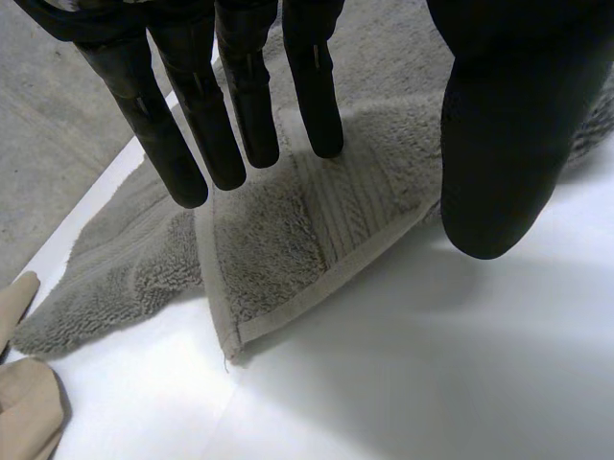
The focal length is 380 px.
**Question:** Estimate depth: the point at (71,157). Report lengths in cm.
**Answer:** Looks like 58.2cm.

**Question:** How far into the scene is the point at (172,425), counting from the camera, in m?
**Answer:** Estimated at 0.167m.

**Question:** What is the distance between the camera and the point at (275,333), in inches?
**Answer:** Approximately 6.6in.

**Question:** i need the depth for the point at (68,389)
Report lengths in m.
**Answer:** Maybe 0.233m.

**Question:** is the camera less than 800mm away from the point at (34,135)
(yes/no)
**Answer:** yes

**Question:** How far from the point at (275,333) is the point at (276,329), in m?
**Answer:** Around 0.004m.

